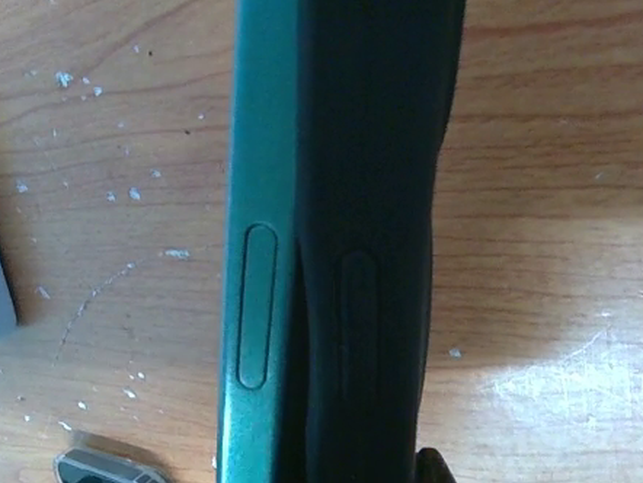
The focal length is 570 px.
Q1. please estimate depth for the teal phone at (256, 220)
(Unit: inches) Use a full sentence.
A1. The distance from the camera to the teal phone at (256, 220) comes out to 2.3in.

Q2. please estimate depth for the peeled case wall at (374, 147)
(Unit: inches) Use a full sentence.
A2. The distance from the camera to the peeled case wall at (374, 147) comes out to 1.8in.

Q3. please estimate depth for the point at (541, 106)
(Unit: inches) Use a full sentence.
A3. The distance from the camera to the point at (541, 106) comes out to 4.6in.

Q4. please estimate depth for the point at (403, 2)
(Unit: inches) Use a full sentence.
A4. The distance from the camera to the point at (403, 2) comes out to 1.6in.

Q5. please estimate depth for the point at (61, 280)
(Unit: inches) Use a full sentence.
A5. The distance from the camera to the point at (61, 280) comes out to 9.4in.

